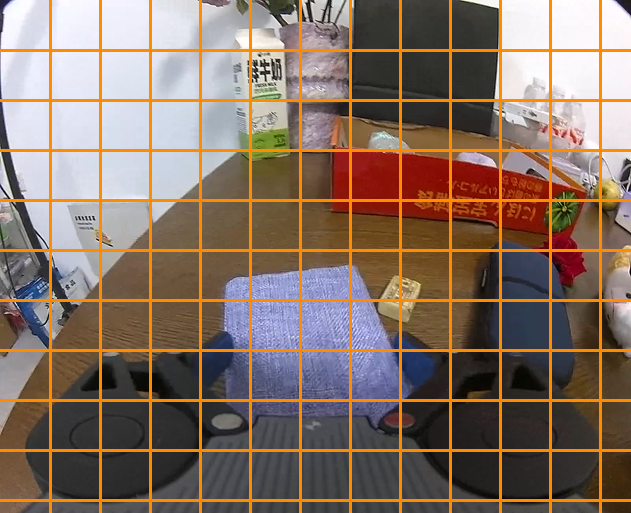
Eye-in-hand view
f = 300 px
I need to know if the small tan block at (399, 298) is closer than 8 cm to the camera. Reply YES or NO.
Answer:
NO
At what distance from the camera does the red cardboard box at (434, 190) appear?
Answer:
It's about 27.4 cm away.
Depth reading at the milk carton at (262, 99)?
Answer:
Roughly 41.4 cm from the viewpoint.
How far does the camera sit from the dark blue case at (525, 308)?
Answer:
About 14.7 cm from the camera.
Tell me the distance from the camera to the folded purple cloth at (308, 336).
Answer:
The folded purple cloth at (308, 336) sits about 15.5 cm away.
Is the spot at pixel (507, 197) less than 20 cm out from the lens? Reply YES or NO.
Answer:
NO
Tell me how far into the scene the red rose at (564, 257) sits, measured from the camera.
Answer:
The red rose at (564, 257) sits about 19.8 cm away.
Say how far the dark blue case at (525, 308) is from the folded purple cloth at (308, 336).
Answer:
~13.5 cm
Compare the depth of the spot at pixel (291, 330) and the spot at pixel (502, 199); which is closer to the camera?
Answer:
The spot at pixel (291, 330) is nearer the lens.
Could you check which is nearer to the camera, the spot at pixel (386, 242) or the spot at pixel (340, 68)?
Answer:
The spot at pixel (386, 242), by the look of it.
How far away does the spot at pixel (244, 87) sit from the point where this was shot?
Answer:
About 39.0 cm from the camera.
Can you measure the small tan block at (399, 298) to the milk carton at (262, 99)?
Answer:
Looks like 39.1 cm.
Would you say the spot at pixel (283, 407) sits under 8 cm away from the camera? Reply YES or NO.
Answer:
NO
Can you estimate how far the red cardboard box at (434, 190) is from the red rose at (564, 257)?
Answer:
Somewhere around 14.9 cm.
